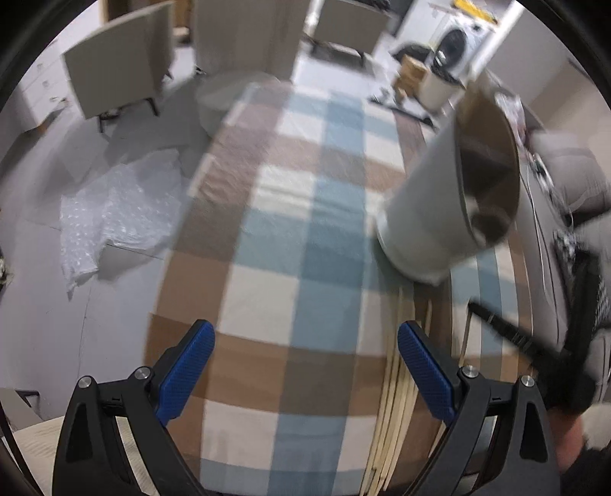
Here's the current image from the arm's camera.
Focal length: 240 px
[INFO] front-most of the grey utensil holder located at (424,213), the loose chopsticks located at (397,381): The grey utensil holder
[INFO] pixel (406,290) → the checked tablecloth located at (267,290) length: 14.5 centimetres
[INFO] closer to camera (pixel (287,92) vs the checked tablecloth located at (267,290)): The checked tablecloth located at (267,290)
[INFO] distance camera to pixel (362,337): 20.8 centimetres
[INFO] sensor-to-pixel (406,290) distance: 23.5 centimetres
